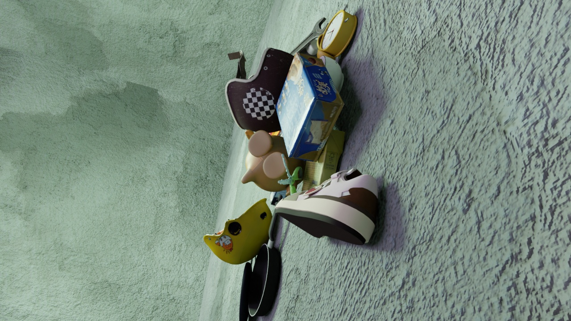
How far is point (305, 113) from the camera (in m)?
0.87
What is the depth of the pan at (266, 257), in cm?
117.8
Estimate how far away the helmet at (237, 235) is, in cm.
130.6
